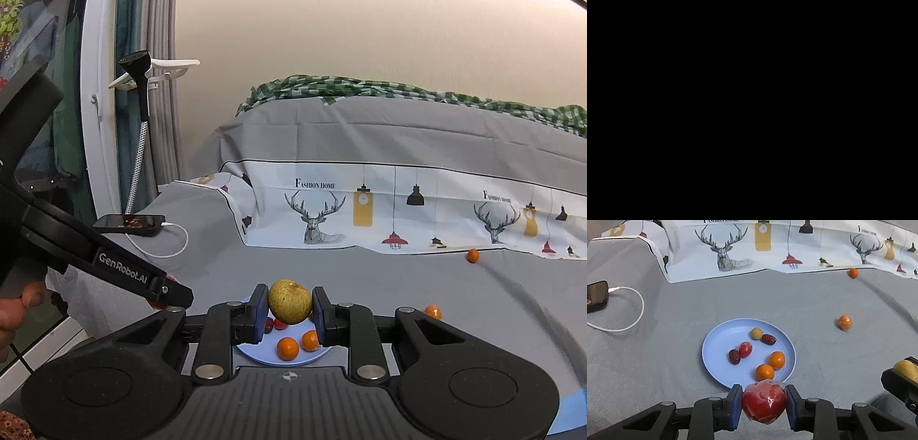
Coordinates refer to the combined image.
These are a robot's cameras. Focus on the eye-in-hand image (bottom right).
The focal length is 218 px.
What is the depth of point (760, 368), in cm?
41.6
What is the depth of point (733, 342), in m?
0.486
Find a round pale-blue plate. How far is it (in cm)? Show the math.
Location: (712, 358)
Edges: (702, 360), (792, 344)
Apparent size = √((792 − 702)² + (360 − 344)²) = 91 px
True size ≈ 19.9 cm
Distance = focal length × true size ÷ apparent size = 218 × 19.9 ÷ 91 = 47.7 cm
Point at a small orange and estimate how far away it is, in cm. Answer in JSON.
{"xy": [852, 273], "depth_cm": 75.7}
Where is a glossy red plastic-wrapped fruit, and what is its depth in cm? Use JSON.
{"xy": [764, 401], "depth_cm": 12.3}
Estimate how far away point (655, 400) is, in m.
0.311
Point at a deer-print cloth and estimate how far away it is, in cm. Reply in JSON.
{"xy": [724, 241], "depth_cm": 71.3}
